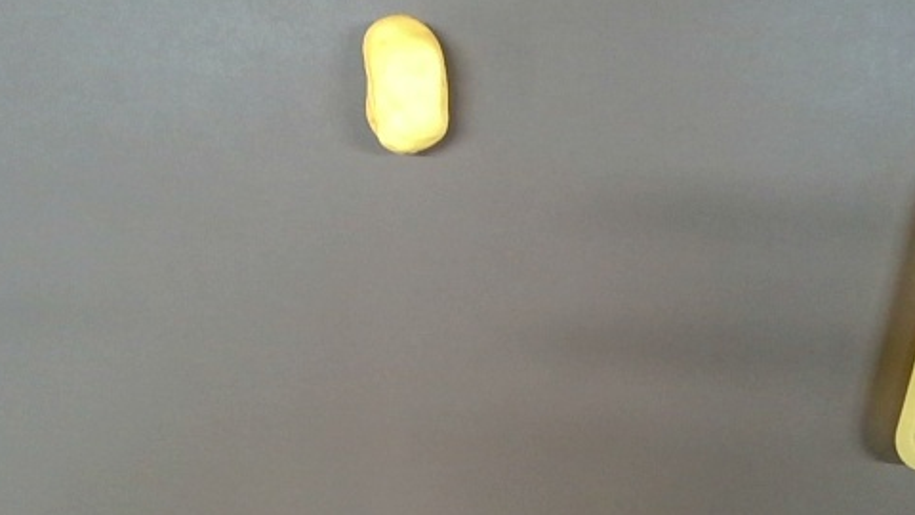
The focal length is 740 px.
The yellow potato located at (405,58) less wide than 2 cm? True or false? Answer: False.
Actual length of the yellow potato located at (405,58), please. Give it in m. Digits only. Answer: 0.092
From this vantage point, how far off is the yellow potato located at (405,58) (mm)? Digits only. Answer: 493
